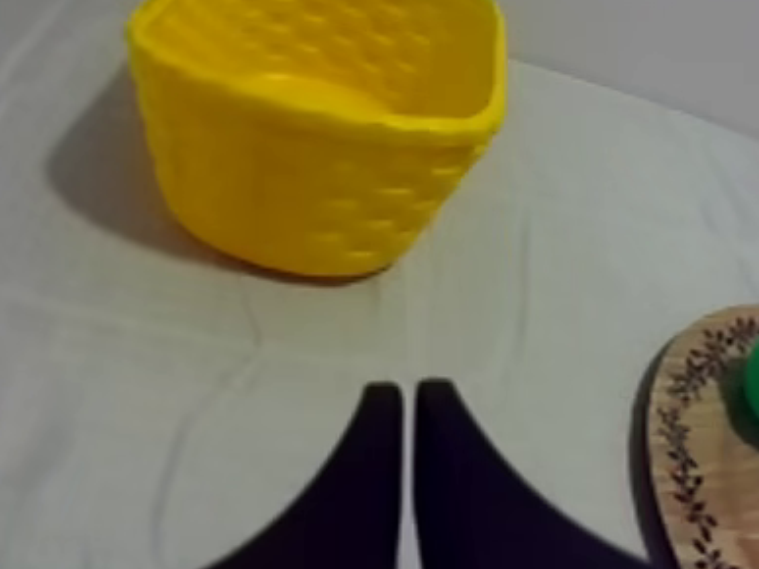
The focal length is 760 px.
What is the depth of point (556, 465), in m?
0.359
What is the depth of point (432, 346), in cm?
39.4
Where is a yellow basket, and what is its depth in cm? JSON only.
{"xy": [318, 53], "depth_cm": 52.6}
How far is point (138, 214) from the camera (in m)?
0.404
